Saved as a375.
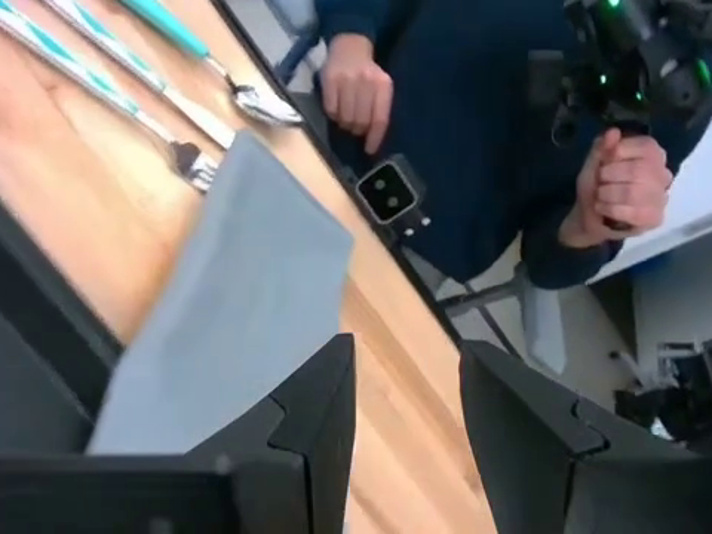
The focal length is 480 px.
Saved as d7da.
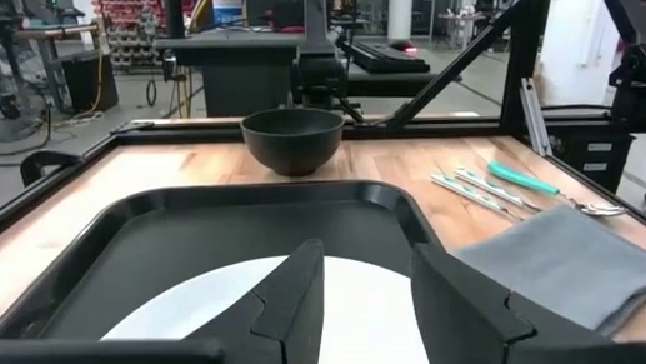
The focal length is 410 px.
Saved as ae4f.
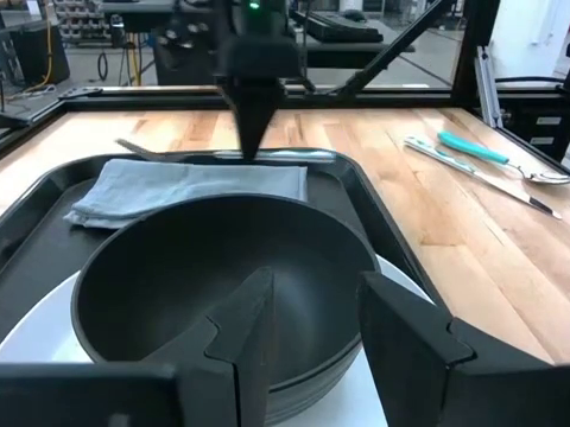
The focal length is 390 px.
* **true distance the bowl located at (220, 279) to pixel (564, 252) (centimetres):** 31
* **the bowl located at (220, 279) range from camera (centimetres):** 26
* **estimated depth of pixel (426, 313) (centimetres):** 8
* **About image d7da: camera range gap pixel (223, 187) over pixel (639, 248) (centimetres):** 16
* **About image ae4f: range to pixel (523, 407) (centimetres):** 4
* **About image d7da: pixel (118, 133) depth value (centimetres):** 76
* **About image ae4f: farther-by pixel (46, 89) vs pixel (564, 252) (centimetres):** 311
